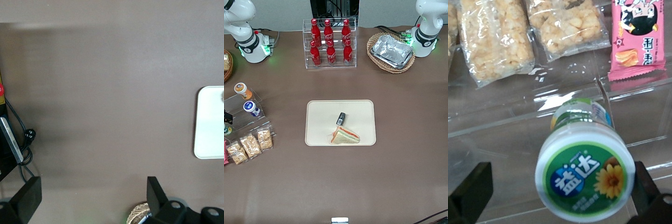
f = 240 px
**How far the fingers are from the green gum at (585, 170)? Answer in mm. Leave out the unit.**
32

